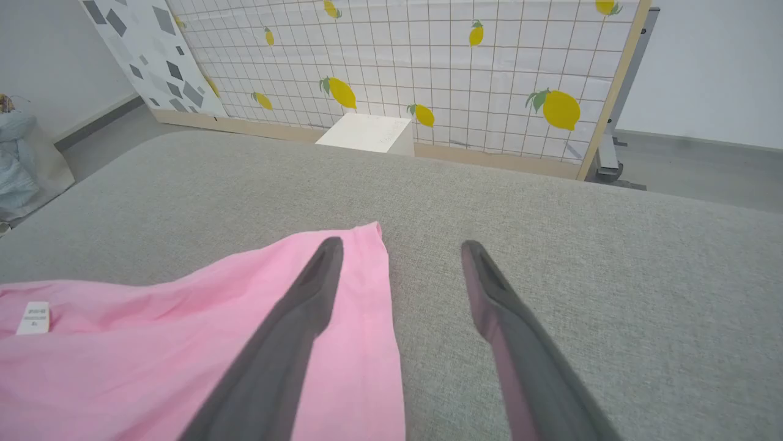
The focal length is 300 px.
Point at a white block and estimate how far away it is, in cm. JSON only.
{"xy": [363, 132], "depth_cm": 77.3}
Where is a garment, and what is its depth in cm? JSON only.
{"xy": [110, 378], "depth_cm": 16.9}
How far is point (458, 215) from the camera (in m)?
0.244
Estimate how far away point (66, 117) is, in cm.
131.8
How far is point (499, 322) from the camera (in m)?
0.077
